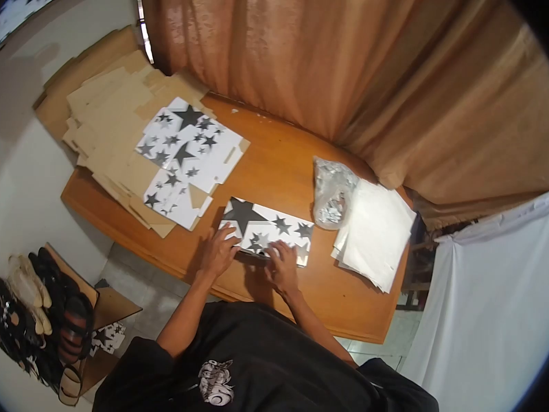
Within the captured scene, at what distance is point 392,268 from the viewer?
75.1 cm

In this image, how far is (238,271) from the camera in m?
0.662

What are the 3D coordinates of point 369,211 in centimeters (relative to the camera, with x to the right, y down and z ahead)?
(39.3, 2.2, 81.3)

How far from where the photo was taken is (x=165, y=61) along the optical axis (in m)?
0.733

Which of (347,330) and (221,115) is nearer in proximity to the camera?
(347,330)

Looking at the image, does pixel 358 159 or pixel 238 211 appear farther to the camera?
pixel 358 159

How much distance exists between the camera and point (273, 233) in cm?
62.4

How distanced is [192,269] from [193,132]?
49.0 centimetres

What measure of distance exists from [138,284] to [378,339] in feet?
4.642

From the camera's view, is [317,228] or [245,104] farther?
[245,104]

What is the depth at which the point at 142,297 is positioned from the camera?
1.105m

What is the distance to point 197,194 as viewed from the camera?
696mm

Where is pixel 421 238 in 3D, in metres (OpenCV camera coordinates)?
(1.315, 0.286, 1.529)

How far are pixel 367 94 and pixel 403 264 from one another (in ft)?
2.303

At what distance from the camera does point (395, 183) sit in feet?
2.887

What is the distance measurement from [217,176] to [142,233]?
0.337m

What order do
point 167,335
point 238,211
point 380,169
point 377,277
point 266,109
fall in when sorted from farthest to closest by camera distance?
point 266,109 > point 380,169 > point 377,277 > point 238,211 > point 167,335

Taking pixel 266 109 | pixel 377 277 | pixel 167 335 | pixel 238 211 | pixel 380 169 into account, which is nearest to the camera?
pixel 167 335

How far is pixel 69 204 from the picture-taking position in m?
0.590

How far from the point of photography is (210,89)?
0.834 metres

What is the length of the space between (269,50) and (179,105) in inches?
15.75

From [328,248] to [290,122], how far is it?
550 mm

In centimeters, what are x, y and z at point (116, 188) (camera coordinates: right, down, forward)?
(-54.6, -6.3, 58.7)
